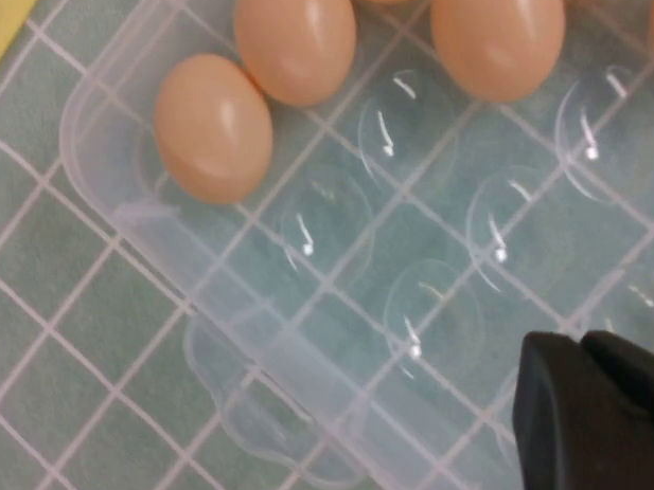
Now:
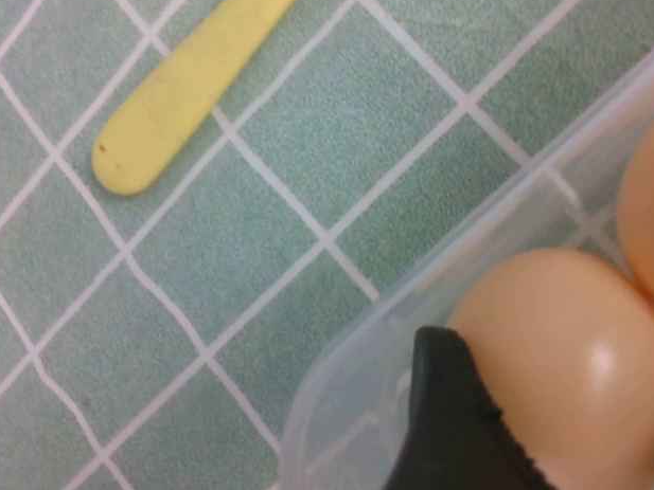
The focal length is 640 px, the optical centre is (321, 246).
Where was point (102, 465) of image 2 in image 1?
out of view
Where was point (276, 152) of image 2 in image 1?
[85, 32]
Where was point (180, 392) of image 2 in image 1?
[39, 199]
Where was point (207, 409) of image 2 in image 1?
[59, 206]
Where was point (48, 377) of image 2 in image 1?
out of view
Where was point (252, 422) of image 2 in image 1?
[91, 207]
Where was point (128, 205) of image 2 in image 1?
out of view
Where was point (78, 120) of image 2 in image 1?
out of view
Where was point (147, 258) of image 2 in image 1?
[4, 114]
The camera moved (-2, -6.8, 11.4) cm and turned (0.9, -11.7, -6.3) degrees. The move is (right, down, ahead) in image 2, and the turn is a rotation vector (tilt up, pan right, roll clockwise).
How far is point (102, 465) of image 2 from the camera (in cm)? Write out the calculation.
Same point in image 1: out of view, so can't triangulate
Depth ≈ 19.6 cm
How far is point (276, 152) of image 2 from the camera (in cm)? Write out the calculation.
Same point in image 1: (85, 32)
Lens distortion: small
Without the rotation = (85, 32) rotated by (-0.9, 11.7, 6.3) degrees = (248, 37)
Disparity in y = 37 - 152 = -115 px
Pixels from centre = 37 - 246 = -209 px
Depth = (focal length × move down - pixels from centre × move ahead) / disparity = (640 × (-6.8) - (-209) × 11.4) / (-115) = (-4352 - (-2382.6)) / (-115) = -1969.4 / (-115) = 17.1 cm
